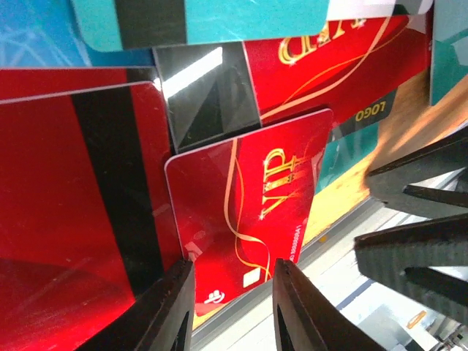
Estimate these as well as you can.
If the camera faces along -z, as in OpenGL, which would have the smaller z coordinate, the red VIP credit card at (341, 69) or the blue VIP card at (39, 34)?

the red VIP credit card

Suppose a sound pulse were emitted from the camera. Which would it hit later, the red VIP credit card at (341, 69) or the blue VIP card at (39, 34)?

the red VIP credit card

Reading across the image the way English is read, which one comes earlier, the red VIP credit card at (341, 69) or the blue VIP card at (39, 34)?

the blue VIP card

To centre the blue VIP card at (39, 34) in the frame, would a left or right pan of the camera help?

left

